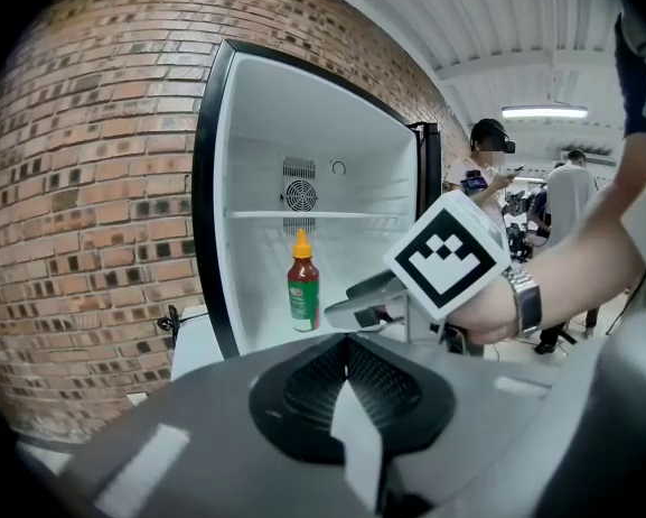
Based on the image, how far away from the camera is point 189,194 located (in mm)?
407

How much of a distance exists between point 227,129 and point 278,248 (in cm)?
28.9

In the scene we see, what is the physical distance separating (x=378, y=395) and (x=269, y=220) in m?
0.39

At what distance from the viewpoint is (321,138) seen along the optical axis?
13.40 inches

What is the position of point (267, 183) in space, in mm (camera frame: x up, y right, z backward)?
(172, -131, -362)

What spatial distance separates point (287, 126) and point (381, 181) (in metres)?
0.26

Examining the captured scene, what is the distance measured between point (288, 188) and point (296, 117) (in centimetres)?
15.9

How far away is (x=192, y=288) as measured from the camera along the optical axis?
46.3 centimetres

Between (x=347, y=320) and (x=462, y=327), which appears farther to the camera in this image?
(x=347, y=320)

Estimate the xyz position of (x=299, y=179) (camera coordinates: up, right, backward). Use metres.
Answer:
(0.196, -0.061, -0.397)

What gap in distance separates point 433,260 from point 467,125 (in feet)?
11.83

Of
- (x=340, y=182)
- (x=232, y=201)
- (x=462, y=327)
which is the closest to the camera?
(x=462, y=327)

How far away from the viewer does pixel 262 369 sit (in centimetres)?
6.6

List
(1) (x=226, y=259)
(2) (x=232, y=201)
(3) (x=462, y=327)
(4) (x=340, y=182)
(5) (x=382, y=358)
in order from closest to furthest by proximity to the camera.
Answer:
(5) (x=382, y=358), (3) (x=462, y=327), (1) (x=226, y=259), (2) (x=232, y=201), (4) (x=340, y=182)

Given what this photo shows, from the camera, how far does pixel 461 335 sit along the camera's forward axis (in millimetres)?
122

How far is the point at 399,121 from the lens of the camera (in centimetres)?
26.2

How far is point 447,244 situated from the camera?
0.09m

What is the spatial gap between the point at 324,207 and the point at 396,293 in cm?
35.9

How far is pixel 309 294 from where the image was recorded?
276 millimetres

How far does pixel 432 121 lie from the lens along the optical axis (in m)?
1.05

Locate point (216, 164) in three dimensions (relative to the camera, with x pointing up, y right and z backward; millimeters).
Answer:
(93, -108, -143)

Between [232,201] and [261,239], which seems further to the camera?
[261,239]

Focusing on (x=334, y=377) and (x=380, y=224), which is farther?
(x=380, y=224)
